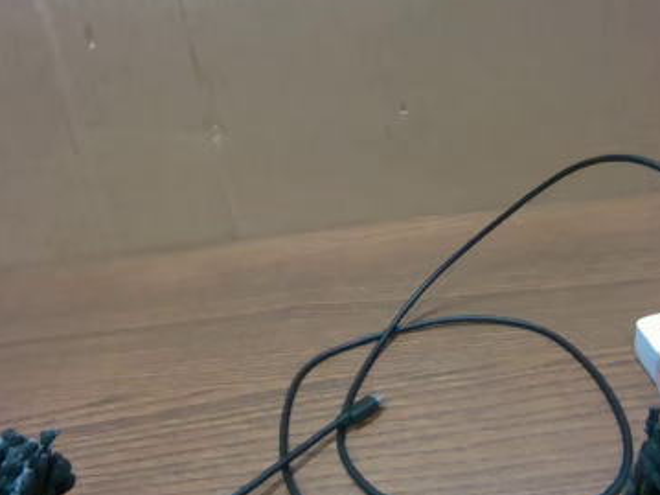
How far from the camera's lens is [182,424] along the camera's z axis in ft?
1.30

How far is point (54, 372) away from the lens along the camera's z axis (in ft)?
1.57

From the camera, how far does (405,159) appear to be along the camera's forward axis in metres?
0.61

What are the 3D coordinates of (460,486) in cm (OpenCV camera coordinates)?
(6.9, 12.6, 31.2)

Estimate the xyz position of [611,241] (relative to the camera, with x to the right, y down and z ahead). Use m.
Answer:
(0.246, -0.005, 0.514)

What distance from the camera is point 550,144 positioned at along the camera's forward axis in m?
0.59

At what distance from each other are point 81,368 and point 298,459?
0.723 ft

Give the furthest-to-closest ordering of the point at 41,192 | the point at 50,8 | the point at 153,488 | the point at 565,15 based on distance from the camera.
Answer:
the point at 41,192 → the point at 50,8 → the point at 565,15 → the point at 153,488

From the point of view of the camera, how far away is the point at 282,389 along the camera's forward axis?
0.41 metres

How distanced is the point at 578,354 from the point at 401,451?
138mm

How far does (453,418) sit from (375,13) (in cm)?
37.7

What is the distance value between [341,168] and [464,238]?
146mm

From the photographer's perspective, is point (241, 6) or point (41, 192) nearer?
point (241, 6)

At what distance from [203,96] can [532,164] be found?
1.111 ft

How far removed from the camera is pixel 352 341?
1.470 ft

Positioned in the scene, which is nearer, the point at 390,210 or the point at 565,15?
the point at 565,15

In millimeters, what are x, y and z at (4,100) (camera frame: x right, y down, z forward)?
(-333, -151, 617)

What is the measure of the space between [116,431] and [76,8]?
0.41m

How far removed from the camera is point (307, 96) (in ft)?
1.94

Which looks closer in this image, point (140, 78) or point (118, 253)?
point (140, 78)

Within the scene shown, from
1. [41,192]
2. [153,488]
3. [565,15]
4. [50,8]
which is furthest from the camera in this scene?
[41,192]

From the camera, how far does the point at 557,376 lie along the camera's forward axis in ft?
1.23

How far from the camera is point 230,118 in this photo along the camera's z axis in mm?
607
